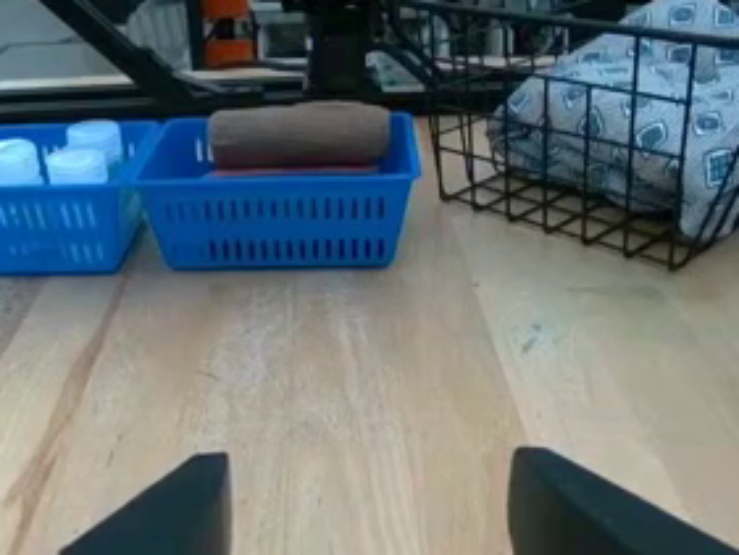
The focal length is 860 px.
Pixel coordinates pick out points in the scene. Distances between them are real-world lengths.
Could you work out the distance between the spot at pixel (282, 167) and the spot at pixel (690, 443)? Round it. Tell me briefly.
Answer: My estimate is 0.28 metres.
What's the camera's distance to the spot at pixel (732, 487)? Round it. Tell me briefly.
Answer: Estimated at 0.31 metres.
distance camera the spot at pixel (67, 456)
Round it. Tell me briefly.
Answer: About 0.32 metres from the camera.
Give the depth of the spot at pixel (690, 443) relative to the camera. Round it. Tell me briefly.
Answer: The spot at pixel (690, 443) sits about 0.34 metres away.
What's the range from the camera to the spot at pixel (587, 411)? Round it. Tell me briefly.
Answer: Its depth is about 0.35 metres.
